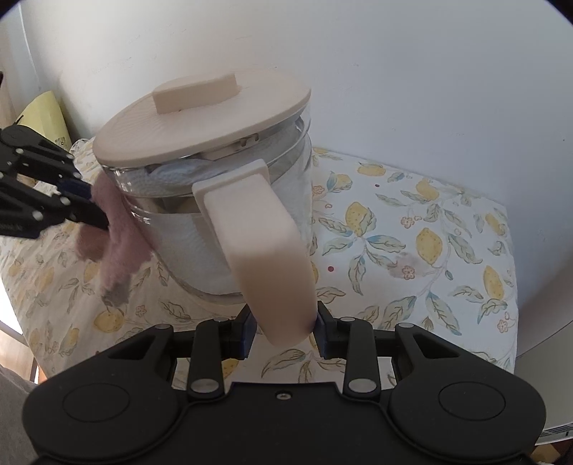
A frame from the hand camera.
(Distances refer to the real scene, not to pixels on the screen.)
Q1. What is the direct line distance between point (76,218) and point (264,345)?
A1. About 18.6 centimeters, straight-line.

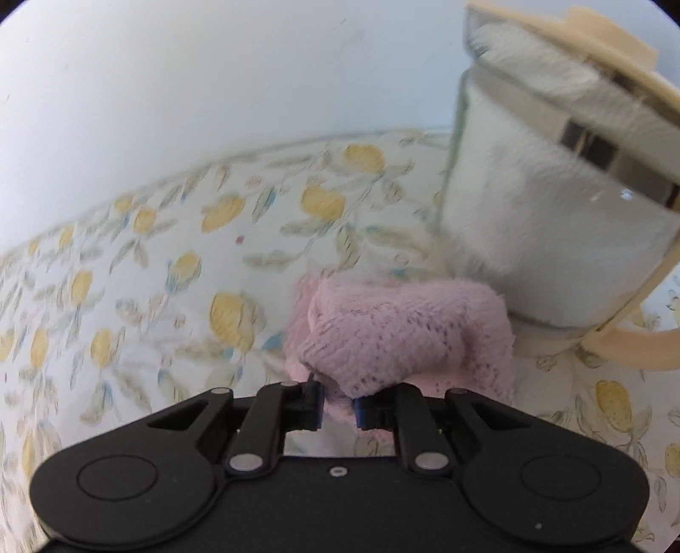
Q2. What is the direct line distance between point (436,169) and point (193,127)?
A2. About 24.4 centimeters, straight-line.

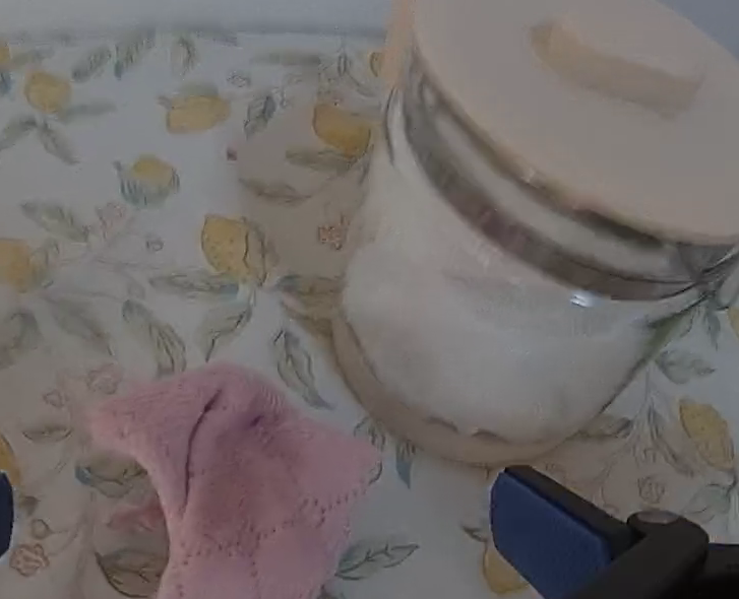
Q3. What is the direct line distance between point (559,143) and point (341,58)?
A3. About 30.8 centimeters, straight-line.

